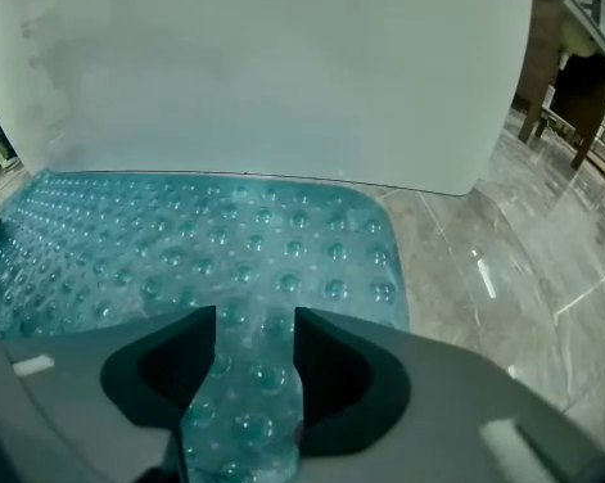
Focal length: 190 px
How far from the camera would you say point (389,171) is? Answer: It's about 312 millimetres away.
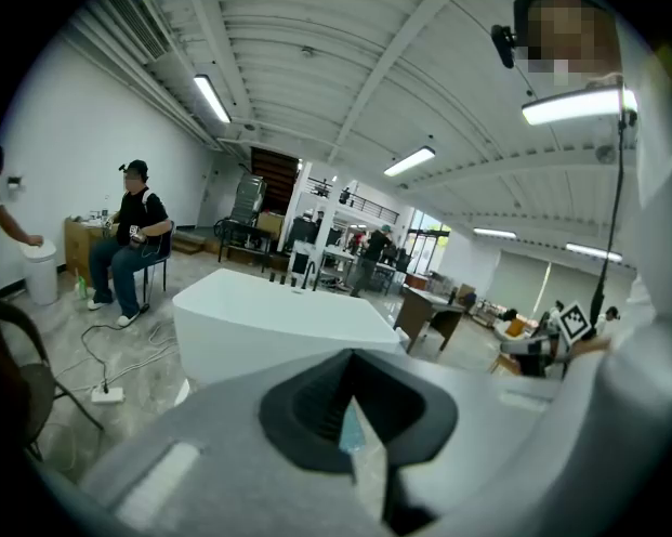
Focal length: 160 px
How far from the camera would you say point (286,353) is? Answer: It's about 1029 millimetres away.
